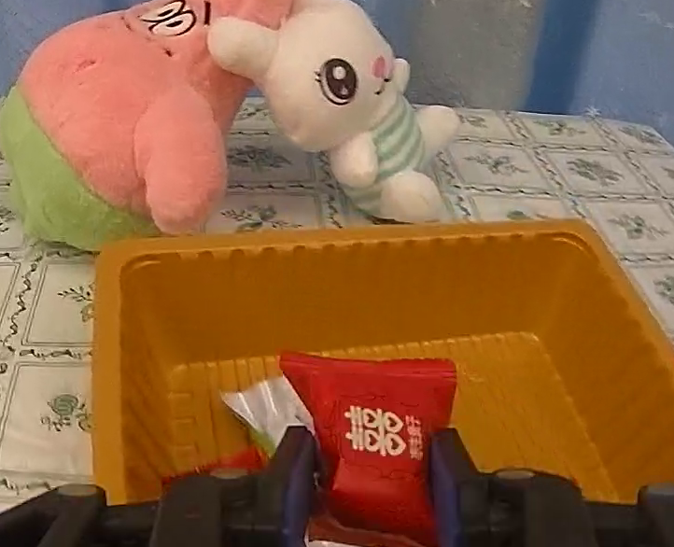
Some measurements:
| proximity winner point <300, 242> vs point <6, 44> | point <300, 242> |
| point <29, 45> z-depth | 75 centimetres |
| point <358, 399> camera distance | 15 centimetres |
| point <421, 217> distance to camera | 46 centimetres |
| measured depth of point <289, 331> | 36 centimetres |
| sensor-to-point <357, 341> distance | 38 centimetres |
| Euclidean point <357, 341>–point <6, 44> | 64 centimetres |
